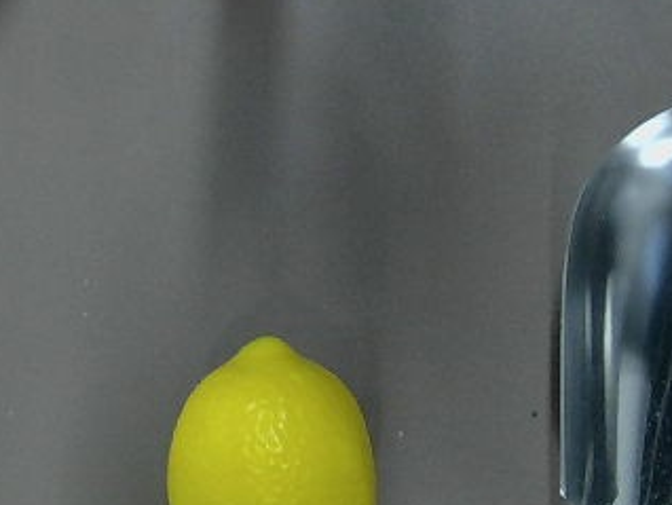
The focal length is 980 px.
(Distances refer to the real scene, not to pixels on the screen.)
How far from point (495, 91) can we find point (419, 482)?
0.459 ft

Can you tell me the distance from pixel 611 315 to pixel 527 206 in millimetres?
51

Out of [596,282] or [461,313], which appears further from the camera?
[461,313]

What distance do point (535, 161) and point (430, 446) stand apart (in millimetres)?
106

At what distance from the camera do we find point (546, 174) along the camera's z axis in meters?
0.347

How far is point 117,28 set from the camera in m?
0.365

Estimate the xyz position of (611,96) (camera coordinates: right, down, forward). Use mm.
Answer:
(98, -56, 349)

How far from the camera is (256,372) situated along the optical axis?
29.8 cm

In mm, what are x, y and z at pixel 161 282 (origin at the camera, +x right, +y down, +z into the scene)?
(-63, 11, 354)

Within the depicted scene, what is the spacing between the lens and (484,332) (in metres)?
0.343

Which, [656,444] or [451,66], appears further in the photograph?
[451,66]

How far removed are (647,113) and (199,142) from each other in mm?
161

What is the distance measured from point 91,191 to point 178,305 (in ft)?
0.178

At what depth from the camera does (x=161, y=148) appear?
1.178ft

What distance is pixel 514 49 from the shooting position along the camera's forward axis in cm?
35.3

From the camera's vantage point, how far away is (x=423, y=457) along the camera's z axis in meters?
0.341

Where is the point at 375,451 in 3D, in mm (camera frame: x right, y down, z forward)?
(13, 69, 342)

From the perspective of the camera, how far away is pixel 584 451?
0.325 meters

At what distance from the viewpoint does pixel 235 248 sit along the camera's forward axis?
0.353 metres
